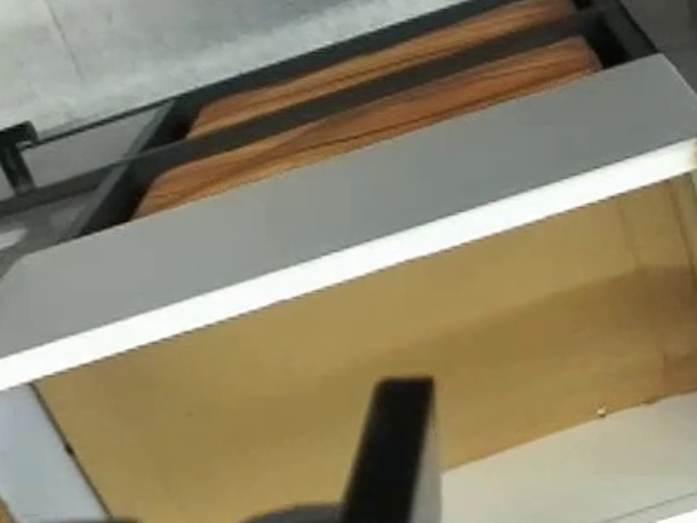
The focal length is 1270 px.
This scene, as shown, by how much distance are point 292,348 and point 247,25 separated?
533 mm

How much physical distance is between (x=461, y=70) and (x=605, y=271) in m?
0.299

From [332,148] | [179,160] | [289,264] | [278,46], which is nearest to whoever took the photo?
[289,264]

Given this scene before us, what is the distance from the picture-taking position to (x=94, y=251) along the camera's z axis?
70.3 centimetres

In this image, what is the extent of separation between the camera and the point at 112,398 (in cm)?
64.9

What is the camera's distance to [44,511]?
2.038 feet

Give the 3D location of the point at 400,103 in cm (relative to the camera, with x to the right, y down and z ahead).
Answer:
(3.5, -10.2, 83.1)

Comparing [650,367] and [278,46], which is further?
[278,46]

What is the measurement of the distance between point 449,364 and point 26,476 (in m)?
0.202

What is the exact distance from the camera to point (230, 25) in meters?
1.112

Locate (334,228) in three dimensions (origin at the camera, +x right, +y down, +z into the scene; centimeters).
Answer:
(-0.5, -1.5, 60.1)

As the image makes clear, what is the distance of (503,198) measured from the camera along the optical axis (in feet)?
1.787

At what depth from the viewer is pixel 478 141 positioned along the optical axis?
63.9 cm

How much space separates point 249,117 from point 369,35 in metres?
0.140

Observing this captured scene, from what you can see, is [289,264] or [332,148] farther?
[332,148]

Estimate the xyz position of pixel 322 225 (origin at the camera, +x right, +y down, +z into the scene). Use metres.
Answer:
(-0.011, -0.017, 0.613)

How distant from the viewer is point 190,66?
1129mm

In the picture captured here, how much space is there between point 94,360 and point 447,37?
1.616ft

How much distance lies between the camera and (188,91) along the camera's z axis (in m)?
1.095

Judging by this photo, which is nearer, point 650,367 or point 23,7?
point 650,367

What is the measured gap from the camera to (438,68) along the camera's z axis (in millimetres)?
885

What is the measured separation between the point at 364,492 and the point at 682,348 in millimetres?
531

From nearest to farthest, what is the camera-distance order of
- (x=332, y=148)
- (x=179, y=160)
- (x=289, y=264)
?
(x=289, y=264) → (x=332, y=148) → (x=179, y=160)
